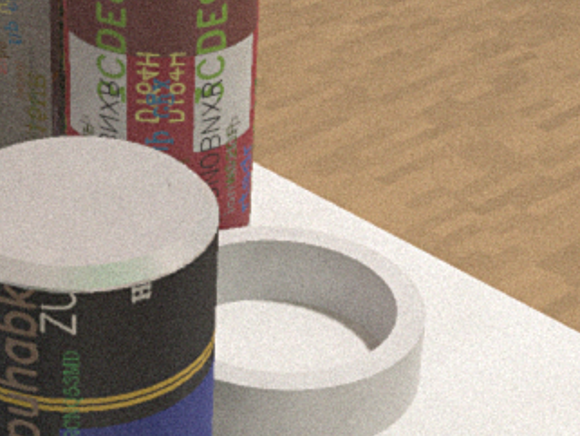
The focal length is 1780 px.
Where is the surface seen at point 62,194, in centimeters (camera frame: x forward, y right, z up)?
(45.4, -5.8, 0.6)

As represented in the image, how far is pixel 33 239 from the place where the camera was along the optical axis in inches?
17.11

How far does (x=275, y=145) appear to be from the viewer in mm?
2123

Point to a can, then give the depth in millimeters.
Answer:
(76, 355), 434 millimeters

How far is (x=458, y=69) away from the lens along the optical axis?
2323 mm

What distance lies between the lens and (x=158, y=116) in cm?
57.9

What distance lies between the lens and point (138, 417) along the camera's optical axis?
1.474 ft

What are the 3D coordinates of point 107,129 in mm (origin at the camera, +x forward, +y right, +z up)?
(586, -60, 29)

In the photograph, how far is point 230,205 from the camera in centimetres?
61.1

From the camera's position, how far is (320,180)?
6.750 feet

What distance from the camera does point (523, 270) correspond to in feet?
6.274
